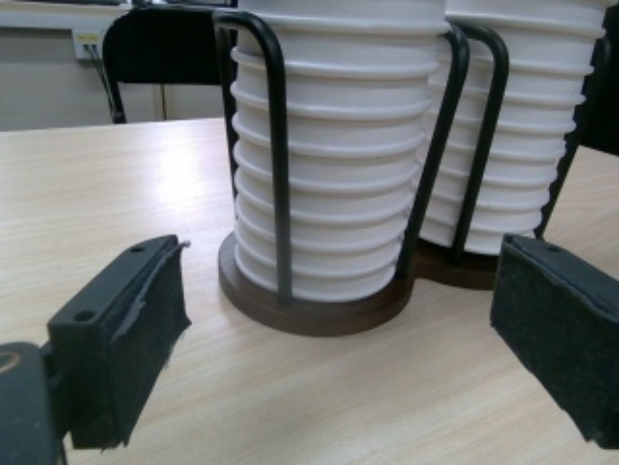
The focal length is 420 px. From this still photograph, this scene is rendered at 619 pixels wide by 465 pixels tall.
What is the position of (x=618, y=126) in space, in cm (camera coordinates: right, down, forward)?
(59.6, -20.4, 82.4)

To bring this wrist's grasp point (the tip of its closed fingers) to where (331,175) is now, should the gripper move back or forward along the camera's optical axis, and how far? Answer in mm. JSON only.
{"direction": "forward", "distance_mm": 51}

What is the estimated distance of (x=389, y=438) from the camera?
0.149 metres

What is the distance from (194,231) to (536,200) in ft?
0.655

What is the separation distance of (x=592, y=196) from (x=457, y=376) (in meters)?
0.280

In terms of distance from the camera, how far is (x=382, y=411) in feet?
0.521

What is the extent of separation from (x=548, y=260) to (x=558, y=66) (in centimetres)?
14.8

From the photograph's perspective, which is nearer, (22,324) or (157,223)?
(22,324)

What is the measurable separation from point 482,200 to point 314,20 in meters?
0.131

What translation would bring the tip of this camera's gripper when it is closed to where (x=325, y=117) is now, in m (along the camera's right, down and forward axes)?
(-0.001, -0.048, 0.039)

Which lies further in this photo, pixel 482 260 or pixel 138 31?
pixel 138 31

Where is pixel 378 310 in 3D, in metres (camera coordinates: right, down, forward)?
(0.032, 0.037, 0.197)

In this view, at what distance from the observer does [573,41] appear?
0.191 metres

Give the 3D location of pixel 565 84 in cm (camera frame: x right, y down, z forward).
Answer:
(12.0, -6.9, 19.9)

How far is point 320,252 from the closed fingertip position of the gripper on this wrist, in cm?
6.9

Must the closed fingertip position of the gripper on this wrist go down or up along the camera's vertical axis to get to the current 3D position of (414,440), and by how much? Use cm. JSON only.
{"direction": "down", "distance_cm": 6.7}

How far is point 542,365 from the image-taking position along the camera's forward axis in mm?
85

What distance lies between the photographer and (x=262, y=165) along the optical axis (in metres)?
0.172

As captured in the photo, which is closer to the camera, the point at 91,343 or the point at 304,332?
the point at 91,343

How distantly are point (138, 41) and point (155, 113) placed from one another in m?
0.607

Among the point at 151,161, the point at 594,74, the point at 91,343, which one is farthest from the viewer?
the point at 151,161

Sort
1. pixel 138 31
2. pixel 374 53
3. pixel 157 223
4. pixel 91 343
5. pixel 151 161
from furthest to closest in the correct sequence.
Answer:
pixel 138 31 → pixel 151 161 → pixel 157 223 → pixel 374 53 → pixel 91 343

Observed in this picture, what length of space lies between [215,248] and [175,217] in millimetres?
50

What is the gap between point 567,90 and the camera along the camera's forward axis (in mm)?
201

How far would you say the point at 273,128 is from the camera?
15.3 cm

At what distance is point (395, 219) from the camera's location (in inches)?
7.47

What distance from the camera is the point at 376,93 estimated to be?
152 mm
